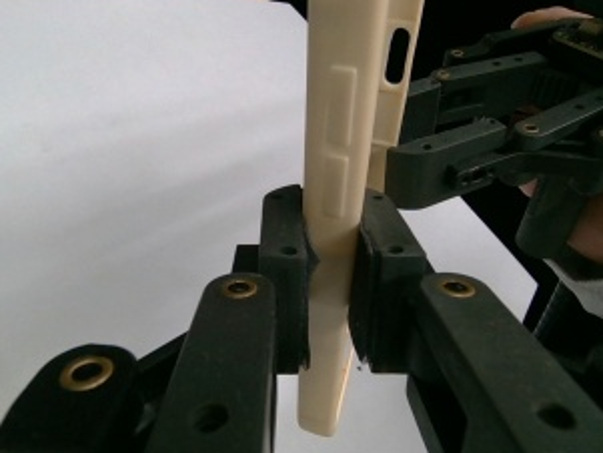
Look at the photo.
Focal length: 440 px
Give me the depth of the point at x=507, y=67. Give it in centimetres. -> 18.5 centimetres
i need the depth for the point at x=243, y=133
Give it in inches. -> 15.3 inches
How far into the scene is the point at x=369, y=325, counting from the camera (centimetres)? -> 8.8 centimetres
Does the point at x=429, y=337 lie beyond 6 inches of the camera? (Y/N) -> N
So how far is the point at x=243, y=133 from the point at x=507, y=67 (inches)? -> 9.7 inches
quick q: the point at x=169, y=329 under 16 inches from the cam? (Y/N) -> Y
